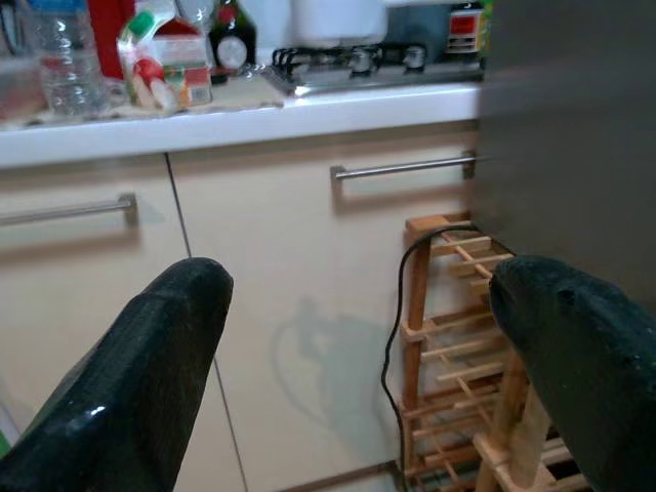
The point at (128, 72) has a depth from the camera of 18.6 in.
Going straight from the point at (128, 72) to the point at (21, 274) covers 10.7 in.
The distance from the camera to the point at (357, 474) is 34.0 in.
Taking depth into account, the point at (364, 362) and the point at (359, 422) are 6.1 in apart.
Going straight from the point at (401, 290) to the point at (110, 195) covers 15.8 in.
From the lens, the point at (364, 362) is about 26.7 in away.
